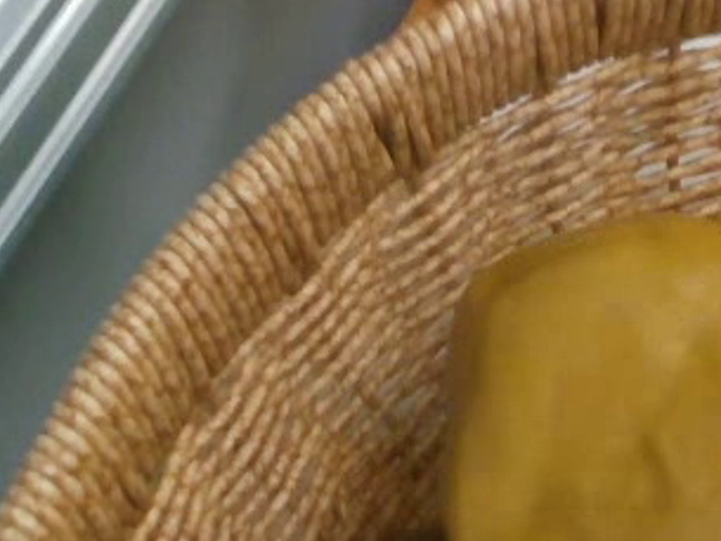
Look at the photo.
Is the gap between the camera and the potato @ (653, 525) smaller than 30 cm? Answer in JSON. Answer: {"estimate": true}
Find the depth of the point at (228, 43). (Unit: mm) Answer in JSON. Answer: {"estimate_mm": 642}
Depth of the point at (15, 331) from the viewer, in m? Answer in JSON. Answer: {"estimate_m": 0.529}
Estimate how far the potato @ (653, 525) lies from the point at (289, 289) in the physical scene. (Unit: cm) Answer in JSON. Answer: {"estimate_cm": 8.4}
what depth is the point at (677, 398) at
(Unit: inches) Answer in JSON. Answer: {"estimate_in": 6.7}
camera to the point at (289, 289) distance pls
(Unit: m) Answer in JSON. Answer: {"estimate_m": 0.228}
